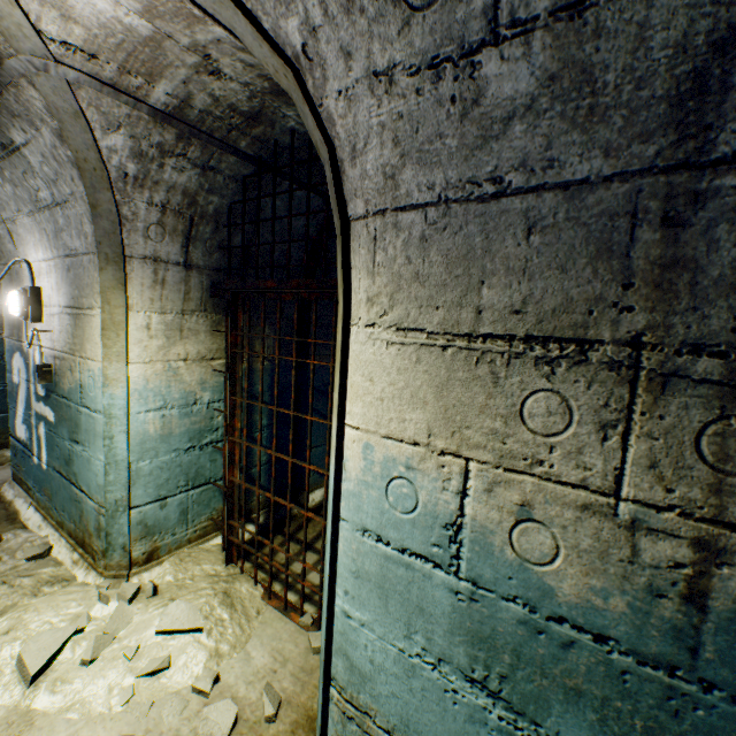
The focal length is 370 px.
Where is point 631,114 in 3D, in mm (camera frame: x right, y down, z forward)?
(516, -496, 719)

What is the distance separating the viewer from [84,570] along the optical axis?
8.47 ft

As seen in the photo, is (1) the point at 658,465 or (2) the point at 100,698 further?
(2) the point at 100,698

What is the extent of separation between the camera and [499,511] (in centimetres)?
95

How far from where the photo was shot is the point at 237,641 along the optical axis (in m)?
2.19

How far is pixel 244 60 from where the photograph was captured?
1.62 metres

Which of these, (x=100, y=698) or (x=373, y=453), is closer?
(x=373, y=453)

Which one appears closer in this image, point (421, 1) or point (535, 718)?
point (421, 1)

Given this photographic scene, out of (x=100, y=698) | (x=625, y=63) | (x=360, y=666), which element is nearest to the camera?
(x=625, y=63)

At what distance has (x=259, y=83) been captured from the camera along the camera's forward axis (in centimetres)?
179

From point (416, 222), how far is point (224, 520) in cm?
275

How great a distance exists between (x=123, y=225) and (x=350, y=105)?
1829 mm

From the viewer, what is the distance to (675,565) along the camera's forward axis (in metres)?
0.75

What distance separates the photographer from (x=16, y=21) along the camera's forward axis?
141cm

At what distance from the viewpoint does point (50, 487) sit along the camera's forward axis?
306 cm

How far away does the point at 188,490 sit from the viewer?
2.78m

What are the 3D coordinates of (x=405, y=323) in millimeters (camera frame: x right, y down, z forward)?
(109, -129, 1074)

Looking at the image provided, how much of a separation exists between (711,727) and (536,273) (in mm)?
995

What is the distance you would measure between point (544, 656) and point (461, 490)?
1.41 ft

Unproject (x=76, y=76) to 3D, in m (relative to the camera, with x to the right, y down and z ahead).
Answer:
(-1.29, -1.29, 1.63)

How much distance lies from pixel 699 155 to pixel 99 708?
9.91 feet

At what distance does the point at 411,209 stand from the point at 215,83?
1.52 meters

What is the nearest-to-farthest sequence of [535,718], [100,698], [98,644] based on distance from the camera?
[535,718] < [100,698] < [98,644]
